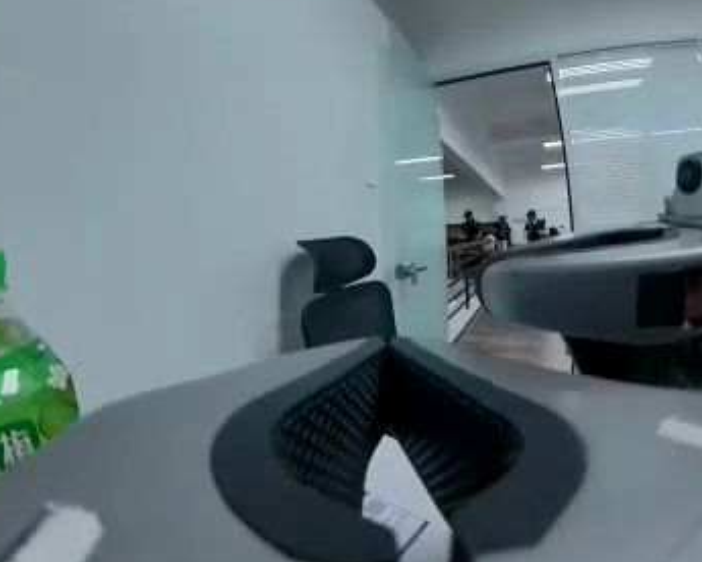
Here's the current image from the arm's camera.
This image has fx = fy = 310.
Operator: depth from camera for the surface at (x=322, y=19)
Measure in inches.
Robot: 37.3 inches
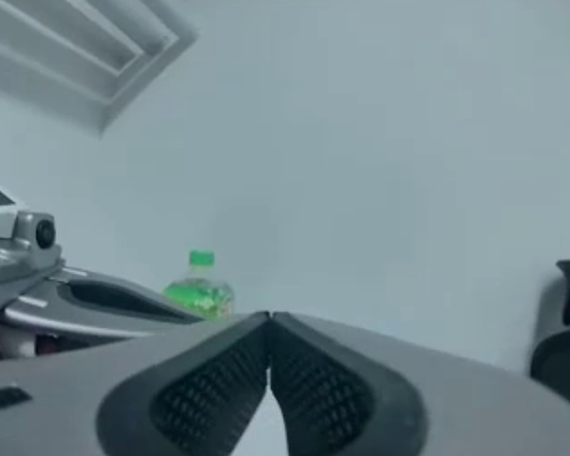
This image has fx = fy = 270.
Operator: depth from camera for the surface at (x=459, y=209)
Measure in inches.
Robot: 27.1 inches
